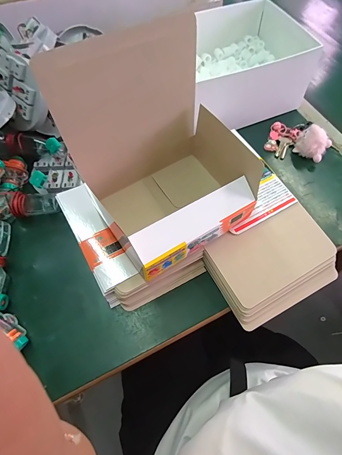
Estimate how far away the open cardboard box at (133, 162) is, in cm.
33.3
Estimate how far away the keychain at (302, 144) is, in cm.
50.7
